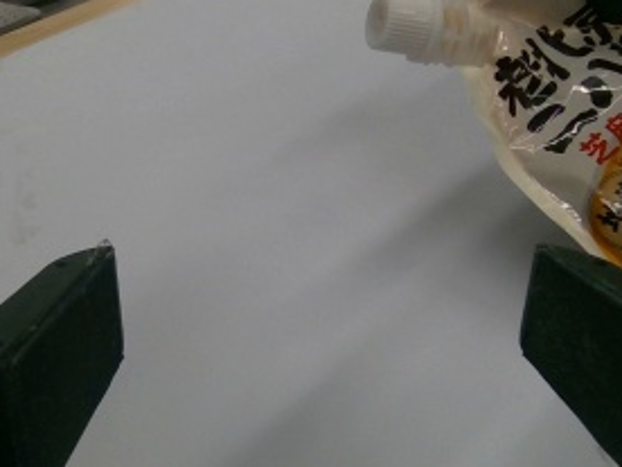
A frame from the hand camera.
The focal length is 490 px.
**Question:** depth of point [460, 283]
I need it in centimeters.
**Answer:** 18.6 centimeters

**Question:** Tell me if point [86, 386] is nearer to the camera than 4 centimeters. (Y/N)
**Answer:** N

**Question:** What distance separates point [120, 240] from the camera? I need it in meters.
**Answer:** 0.208 meters

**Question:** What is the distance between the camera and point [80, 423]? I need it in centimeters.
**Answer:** 7.8 centimeters

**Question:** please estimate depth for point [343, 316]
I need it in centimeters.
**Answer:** 17.9 centimeters

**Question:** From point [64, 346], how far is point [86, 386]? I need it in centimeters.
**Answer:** 1.2 centimeters

